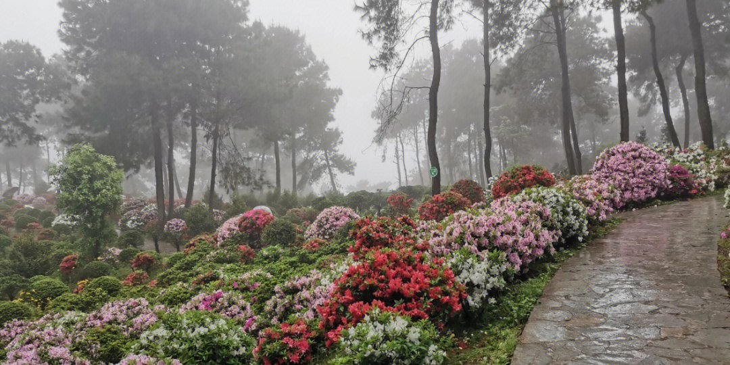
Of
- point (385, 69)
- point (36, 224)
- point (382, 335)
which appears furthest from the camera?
point (36, 224)

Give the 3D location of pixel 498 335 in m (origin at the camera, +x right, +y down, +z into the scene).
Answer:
(1.36, 1.56, 3.66)

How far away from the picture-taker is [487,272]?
4.48 m

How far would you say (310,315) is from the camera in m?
4.71

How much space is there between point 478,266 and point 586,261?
2287 mm

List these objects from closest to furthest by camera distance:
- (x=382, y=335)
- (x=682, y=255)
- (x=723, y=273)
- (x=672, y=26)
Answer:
(x=382, y=335) → (x=723, y=273) → (x=682, y=255) → (x=672, y=26)

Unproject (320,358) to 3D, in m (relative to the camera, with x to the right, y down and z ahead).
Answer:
(-0.50, 1.95, 3.98)

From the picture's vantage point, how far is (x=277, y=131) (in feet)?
81.1

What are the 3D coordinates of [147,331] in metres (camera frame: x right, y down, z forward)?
(-2.62, 1.80, 4.33)

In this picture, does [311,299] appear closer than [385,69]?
Yes

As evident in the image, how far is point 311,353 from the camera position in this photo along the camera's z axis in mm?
3934

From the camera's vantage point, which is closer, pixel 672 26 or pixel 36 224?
pixel 36 224

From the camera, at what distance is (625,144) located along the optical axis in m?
10.7

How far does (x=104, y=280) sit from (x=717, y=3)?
32378 millimetres

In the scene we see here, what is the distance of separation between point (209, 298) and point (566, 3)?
738 inches

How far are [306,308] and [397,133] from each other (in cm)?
3921

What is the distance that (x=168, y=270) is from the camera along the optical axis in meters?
8.77

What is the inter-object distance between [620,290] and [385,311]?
286 cm

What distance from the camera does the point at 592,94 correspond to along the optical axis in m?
25.8

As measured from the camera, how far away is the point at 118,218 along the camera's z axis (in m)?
23.8

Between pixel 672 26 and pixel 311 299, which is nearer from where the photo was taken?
pixel 311 299

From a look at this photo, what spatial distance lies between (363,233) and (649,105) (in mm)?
30942

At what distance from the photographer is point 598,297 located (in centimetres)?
406
